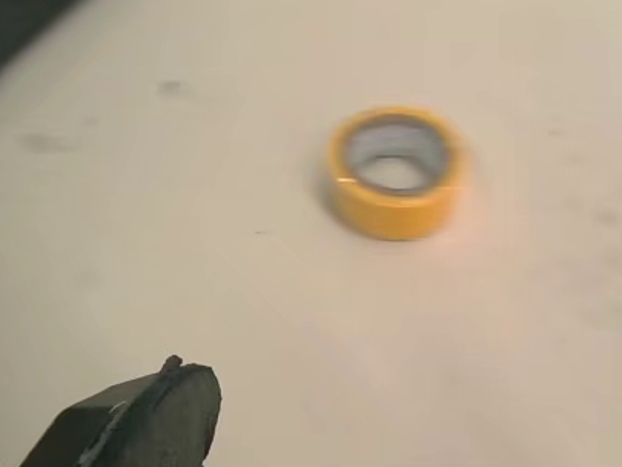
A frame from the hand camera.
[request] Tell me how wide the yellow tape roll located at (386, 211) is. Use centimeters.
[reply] It's about 4.4 cm across.
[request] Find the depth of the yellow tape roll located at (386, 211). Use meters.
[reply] I'd estimate 0.196 m.
